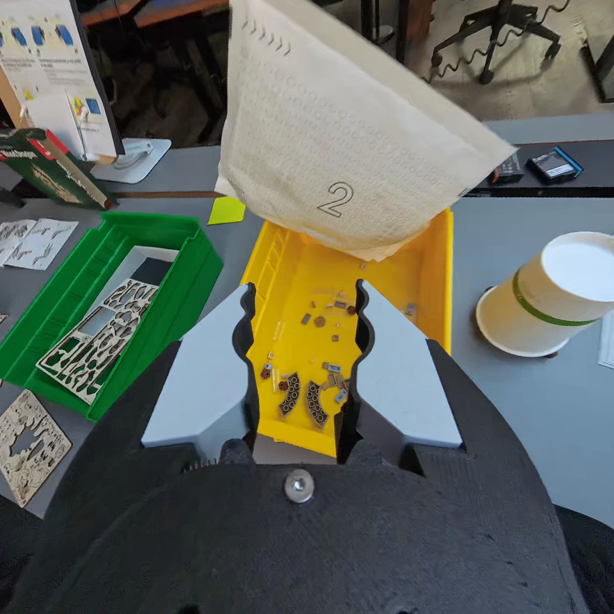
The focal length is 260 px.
The point at (503, 109) closer than 1 m to the lens? no
Quick one: depth of the point at (347, 97)? 0.196 m
Work out how far the point at (5, 306) is from the camera's viewpoint. 0.552 m
Is distance camera to the point at (358, 280) smaller than 0.2 m? yes
Is the point at (292, 83) nearer to the point the photo was taken from than the point at (82, 100)? yes
i need the depth for the point at (82, 142) 0.538 m
